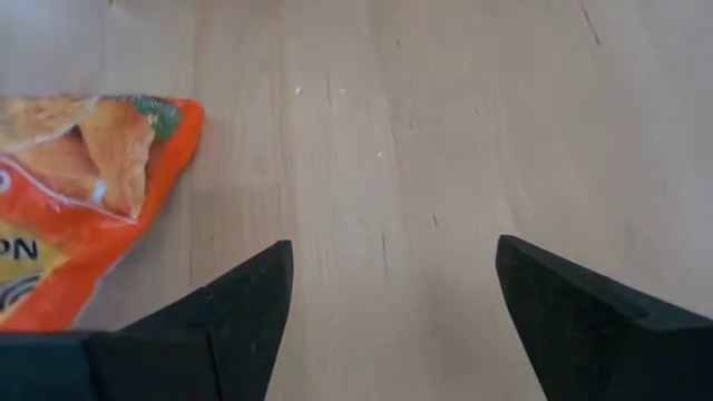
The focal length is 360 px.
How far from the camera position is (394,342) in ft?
0.452

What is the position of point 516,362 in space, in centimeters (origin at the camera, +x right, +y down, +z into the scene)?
(6.1, 6.1, 13.6)

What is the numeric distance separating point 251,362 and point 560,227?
13.3 cm

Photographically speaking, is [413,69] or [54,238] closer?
[54,238]

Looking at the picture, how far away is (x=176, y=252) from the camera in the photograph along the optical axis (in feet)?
0.485

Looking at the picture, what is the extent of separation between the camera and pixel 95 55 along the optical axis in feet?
0.574

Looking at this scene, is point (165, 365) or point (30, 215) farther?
point (30, 215)

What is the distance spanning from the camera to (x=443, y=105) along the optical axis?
0.167 m

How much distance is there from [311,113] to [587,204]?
127mm

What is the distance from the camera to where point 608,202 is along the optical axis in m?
0.154

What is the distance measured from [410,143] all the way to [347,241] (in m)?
0.052

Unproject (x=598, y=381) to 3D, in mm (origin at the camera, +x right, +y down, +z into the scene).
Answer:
(45, 33, 66)

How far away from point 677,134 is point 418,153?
119mm

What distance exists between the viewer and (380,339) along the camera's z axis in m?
0.138

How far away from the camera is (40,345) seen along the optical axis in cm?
3.6

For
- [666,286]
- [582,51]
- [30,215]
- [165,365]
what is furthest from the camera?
[582,51]

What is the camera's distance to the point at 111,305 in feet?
0.464

